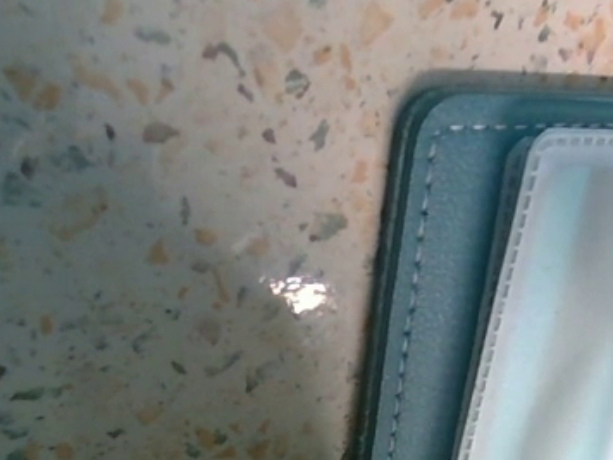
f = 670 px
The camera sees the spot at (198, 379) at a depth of 7.1 centimetres.
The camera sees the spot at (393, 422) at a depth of 8.3 centimetres.
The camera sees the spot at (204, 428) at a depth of 7.4 centimetres.
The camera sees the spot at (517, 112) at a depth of 7.6 centimetres.
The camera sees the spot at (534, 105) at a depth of 7.7 centimetres.
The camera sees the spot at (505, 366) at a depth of 8.5 centimetres.
